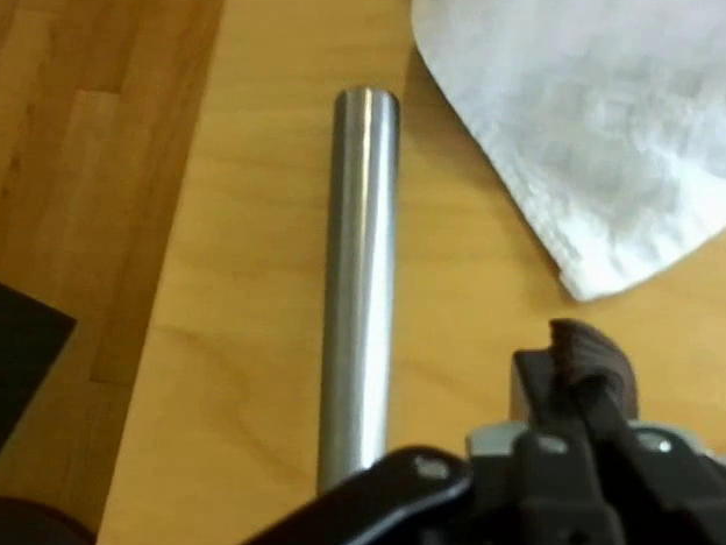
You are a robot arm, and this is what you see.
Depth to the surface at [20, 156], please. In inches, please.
44.8
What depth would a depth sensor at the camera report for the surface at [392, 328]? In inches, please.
10.2
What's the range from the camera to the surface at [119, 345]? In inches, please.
41.1
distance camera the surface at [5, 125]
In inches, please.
45.4
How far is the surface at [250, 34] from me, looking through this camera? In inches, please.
12.1
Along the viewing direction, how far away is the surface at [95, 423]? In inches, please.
40.0
